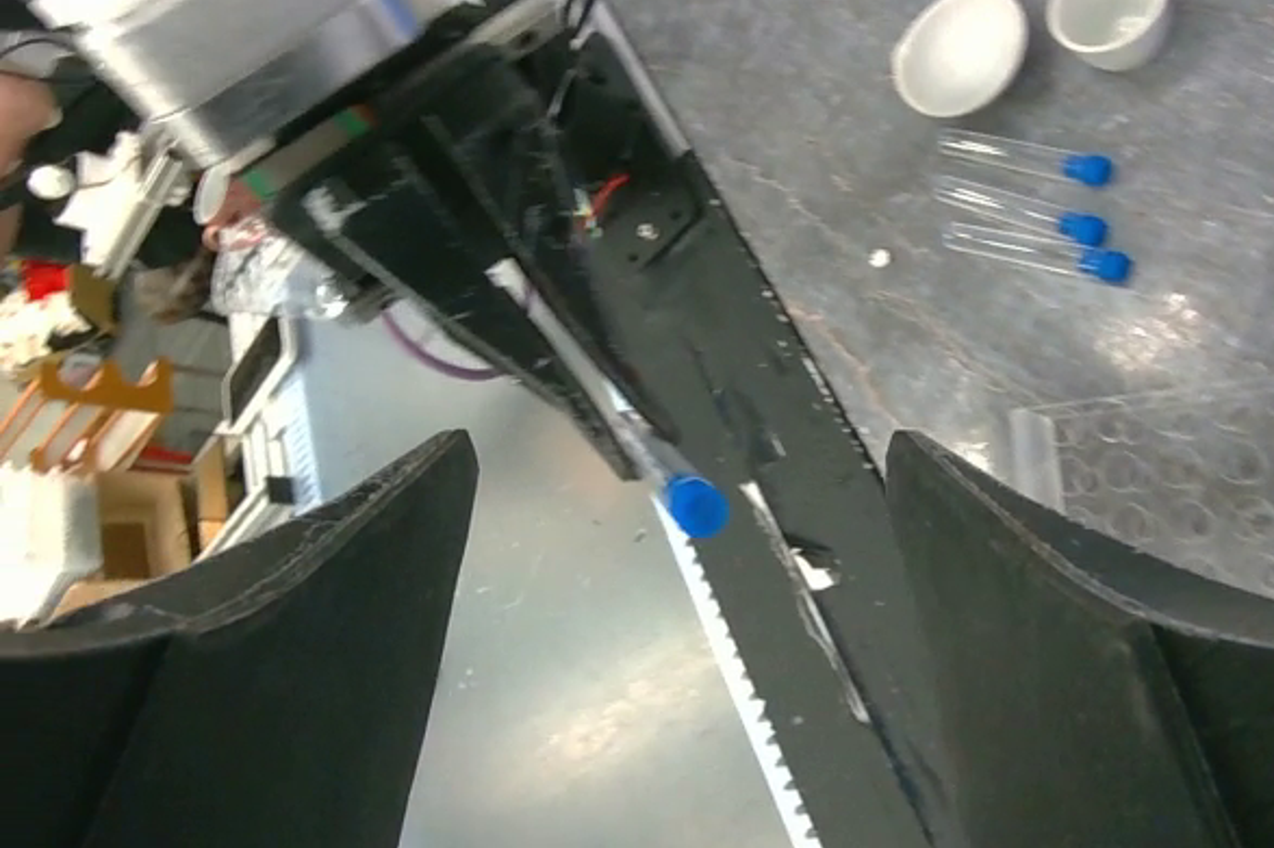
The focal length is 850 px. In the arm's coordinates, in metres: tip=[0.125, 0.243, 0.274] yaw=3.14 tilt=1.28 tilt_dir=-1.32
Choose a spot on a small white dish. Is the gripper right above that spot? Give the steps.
Small white dish: pixel (958, 57)
Going straight down, the gripper lands at: (1099, 537)
Gap right in the image ≈ -0.024 m
Gap up in the image ≈ 0.231 m
Image right, in the arm's axes = (cos(yaw), sin(yaw)) = (cos(3.14), sin(3.14)) = (-1.000, 0.002)
Image up, in the arm's axes = (-sin(yaw), cos(yaw)) = (-0.002, -1.000)
Move = gap right * image right + gap up * image up = -0.024 * (-1.000, 0.002) + 0.231 * (-0.002, -1.000) = (0.024, -0.231) m
New position = tip + move = (0.125, 0.243) + (0.024, -0.231) = (0.149, 0.012) m
Distance to move = sqrt(0.024^2 + (-0.231)^2) = 0.232 m
Lined up (within 0.02 m)? 0.232 >= 0.02, so no
